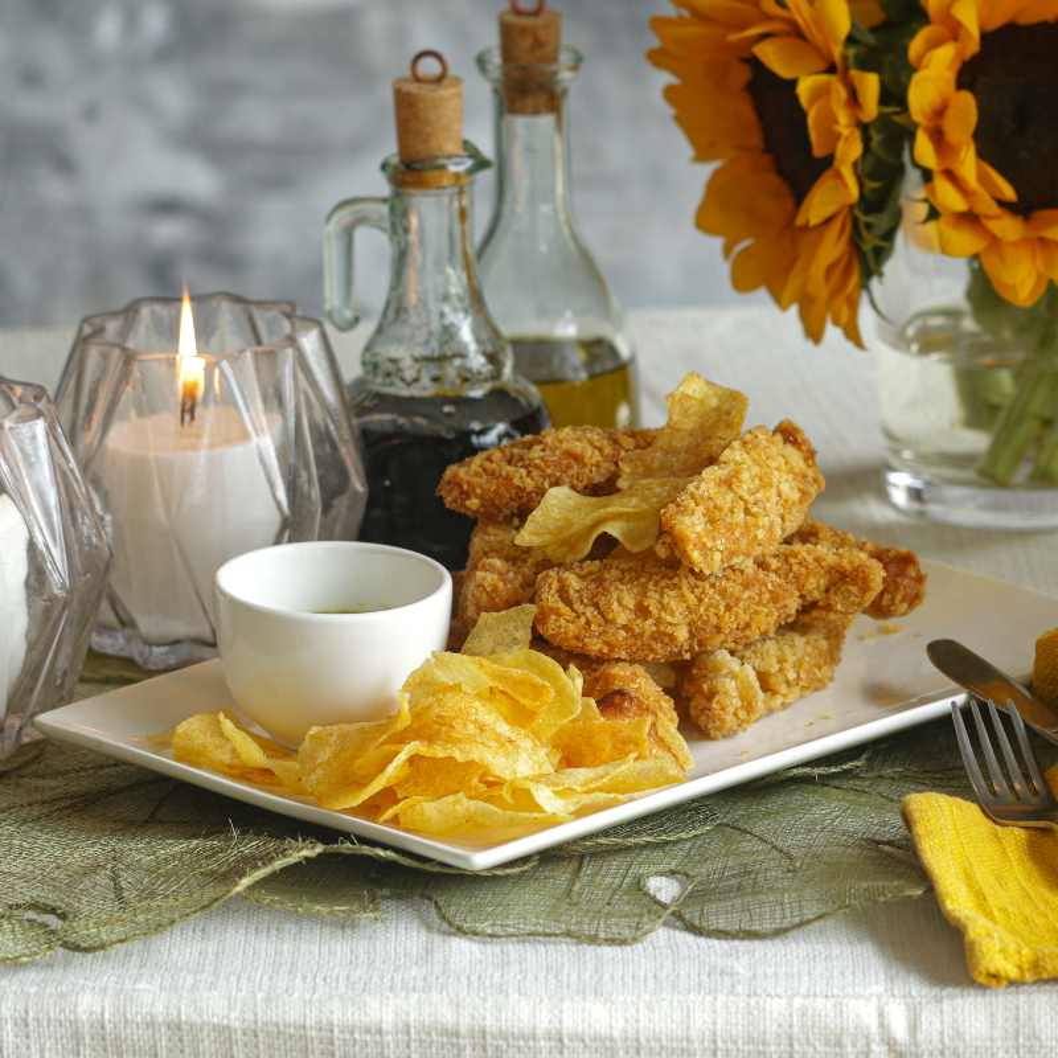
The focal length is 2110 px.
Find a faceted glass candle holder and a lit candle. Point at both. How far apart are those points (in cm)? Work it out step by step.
Faceted glass candle holder: pixel (204, 458), depth ~ 71.5 cm
Lit candle: pixel (181, 505), depth ~ 71.6 cm
Gap across the image ~ 1.8 cm
Depth gap = 71.6 - 71.5 = 0.1 cm
Distance = sqrt(gap across the image**2 + depth gap**2) = sqrt(1.8**2 + 0.1**2) = 1.8 cm
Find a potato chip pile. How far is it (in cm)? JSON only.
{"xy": [463, 745], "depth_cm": 59.7}
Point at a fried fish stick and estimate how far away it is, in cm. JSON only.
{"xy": [697, 602], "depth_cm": 65.0}
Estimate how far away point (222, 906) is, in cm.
58.4
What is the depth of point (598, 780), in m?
0.595
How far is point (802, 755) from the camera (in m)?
0.626
